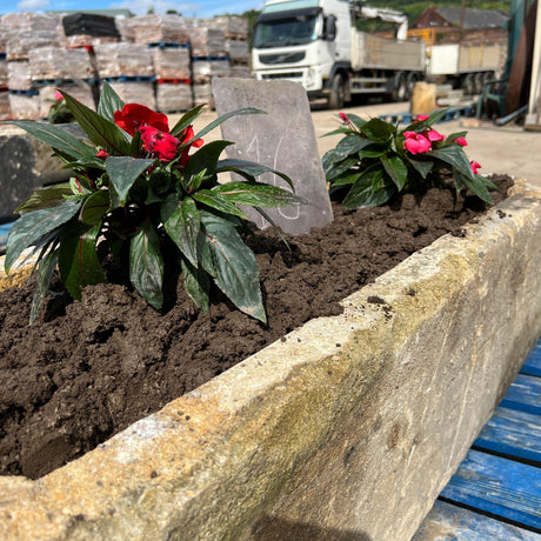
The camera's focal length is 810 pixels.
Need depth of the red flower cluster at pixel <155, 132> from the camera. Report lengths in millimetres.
roughly 891mm

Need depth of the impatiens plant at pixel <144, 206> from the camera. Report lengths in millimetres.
roughly 922mm

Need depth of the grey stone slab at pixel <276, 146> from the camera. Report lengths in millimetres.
roughly 1236mm

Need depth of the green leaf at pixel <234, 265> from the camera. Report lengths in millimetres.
roughly 884mm

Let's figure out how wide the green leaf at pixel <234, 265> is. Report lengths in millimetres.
roughly 46mm

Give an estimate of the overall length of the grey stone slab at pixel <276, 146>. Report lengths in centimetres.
roughly 25.1cm

